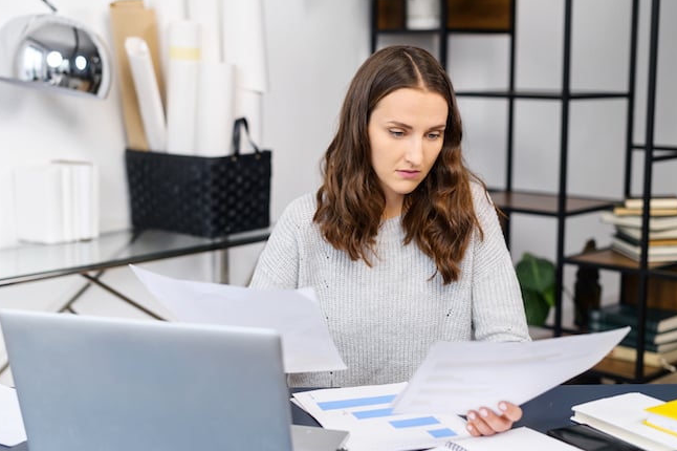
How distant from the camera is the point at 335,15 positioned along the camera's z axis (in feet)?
10.8

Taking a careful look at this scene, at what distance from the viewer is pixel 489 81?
3816 mm

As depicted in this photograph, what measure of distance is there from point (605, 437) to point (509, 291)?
480 millimetres

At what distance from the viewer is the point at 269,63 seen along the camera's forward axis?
10.1ft

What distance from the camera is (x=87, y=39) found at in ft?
7.37

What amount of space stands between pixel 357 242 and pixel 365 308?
0.13m

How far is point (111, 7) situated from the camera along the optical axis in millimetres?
2554

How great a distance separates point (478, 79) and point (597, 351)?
2.61 metres

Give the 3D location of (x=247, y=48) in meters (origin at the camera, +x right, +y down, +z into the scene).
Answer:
(-0.25, -0.49, 2.66)

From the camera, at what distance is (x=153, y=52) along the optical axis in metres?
2.61

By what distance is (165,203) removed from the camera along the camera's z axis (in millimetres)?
2622

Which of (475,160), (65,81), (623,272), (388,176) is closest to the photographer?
(388,176)

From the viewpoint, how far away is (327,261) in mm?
1872

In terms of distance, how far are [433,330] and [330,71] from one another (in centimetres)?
166

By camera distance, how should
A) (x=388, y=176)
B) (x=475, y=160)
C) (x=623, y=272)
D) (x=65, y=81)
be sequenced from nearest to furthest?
(x=388, y=176) < (x=65, y=81) < (x=623, y=272) < (x=475, y=160)

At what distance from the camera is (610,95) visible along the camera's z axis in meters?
3.16

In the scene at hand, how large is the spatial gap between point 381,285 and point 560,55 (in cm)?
256

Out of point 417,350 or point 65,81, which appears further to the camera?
point 65,81

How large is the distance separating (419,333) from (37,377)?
0.87 metres

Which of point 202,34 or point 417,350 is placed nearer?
point 417,350

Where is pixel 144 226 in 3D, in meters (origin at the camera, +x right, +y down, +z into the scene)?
(-0.55, 0.00, 2.71)

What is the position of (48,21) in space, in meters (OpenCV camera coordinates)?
(-0.67, -0.47, 2.22)

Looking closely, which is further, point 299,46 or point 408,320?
point 299,46
